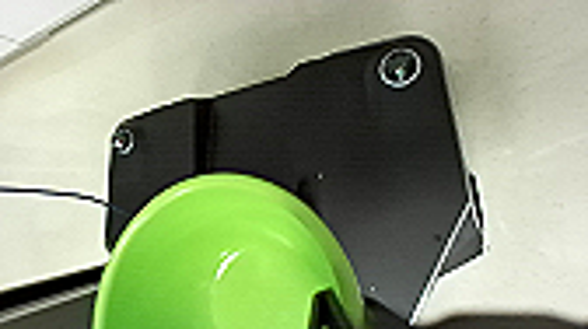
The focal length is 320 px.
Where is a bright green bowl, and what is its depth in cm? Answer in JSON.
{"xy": [229, 257], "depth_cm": 17.9}
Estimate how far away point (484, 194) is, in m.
0.638
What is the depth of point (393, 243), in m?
0.414
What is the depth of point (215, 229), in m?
0.171
